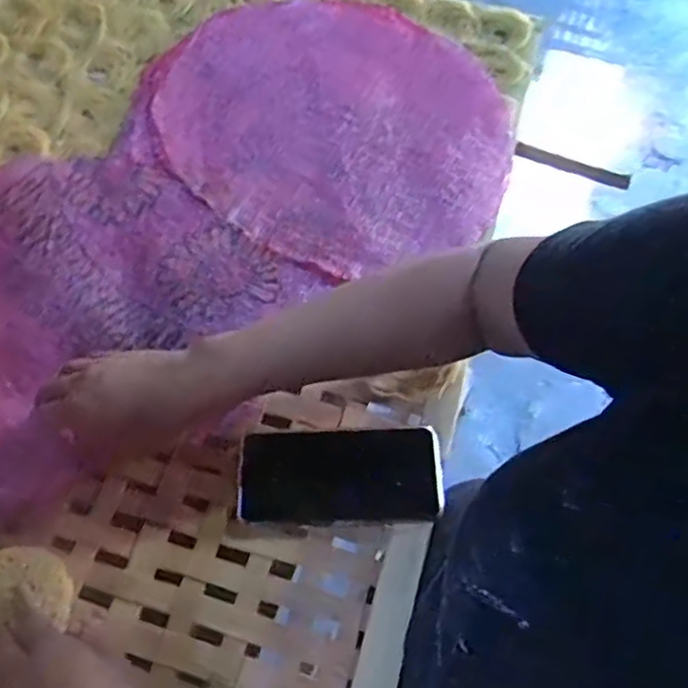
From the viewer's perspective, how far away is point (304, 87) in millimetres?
726

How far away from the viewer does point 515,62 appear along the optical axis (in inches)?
29.92

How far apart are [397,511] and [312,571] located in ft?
0.259

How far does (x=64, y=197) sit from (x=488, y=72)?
0.463m

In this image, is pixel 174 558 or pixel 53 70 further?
pixel 53 70

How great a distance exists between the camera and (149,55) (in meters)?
0.774

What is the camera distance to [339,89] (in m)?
0.719

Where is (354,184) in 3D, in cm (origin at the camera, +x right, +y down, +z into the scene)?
(1.0, -15.3, 66.1)

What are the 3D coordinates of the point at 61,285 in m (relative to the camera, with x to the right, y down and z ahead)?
(-0.245, -0.051, 0.597)

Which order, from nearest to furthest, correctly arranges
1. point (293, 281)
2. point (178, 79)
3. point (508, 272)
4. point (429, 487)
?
1. point (508, 272)
2. point (429, 487)
3. point (293, 281)
4. point (178, 79)

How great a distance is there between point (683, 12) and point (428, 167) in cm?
196.2

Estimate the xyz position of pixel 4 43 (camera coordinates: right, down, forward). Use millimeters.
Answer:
(-370, -329, 750)

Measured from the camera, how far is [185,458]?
54.8 centimetres

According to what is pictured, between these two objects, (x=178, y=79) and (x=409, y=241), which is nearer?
(x=409, y=241)

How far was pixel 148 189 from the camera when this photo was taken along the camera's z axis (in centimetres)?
65.3

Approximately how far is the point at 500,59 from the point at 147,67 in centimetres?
38.7

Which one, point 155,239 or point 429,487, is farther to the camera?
point 155,239

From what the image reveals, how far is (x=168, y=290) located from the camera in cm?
59.7

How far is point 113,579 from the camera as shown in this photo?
0.501 m

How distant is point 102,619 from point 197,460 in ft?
0.431

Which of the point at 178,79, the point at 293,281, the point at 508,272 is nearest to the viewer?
the point at 508,272

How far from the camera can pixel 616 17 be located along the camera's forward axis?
2.087 metres

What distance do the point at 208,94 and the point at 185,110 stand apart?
3.3 centimetres
